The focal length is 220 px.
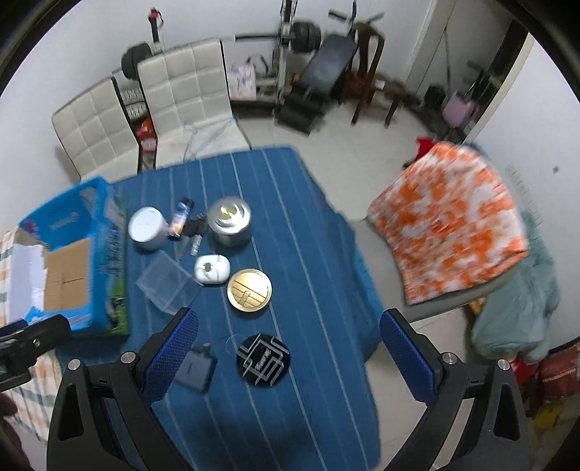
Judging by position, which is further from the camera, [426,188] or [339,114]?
[339,114]

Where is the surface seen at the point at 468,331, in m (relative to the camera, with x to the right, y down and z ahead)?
(1.175, 0.556, 1.012)

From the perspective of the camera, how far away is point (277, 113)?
1.51 m

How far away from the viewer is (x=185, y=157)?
31.94 inches

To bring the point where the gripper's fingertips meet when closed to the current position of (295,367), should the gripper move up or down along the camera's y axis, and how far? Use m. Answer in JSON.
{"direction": "down", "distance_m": 0.142}

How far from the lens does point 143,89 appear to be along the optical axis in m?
0.63

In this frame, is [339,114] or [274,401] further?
[339,114]

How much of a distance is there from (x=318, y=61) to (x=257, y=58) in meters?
0.59

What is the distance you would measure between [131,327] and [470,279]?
710mm

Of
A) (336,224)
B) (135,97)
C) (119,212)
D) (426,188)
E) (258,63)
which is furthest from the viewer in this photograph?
(258,63)

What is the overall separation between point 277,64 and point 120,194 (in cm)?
180.0

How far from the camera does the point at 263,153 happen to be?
1.462 feet

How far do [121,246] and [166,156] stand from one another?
0.67m

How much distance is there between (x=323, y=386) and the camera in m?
0.28

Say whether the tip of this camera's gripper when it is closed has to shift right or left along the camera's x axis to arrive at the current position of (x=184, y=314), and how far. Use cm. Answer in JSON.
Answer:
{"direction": "left", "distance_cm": 5.3}

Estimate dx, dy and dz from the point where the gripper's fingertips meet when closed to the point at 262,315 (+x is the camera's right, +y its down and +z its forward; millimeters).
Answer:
(-40, 68, 191)

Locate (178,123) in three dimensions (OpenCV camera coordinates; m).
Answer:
(-0.526, -0.591, 0.864)

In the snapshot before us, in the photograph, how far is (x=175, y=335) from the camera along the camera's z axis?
3.40 inches

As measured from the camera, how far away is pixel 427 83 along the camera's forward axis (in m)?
1.82

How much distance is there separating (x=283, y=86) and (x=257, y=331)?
1981 mm

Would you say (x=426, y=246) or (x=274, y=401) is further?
(x=426, y=246)

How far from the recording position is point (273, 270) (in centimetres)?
34.9

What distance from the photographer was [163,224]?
33.5 cm

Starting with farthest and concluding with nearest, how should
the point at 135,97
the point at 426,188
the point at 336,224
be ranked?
the point at 135,97 → the point at 336,224 → the point at 426,188

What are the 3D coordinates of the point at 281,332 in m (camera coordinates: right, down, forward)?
(-0.009, 0.129, 0.312)

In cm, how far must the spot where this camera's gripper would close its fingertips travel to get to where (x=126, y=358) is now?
9.4

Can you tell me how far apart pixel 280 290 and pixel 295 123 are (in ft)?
4.92
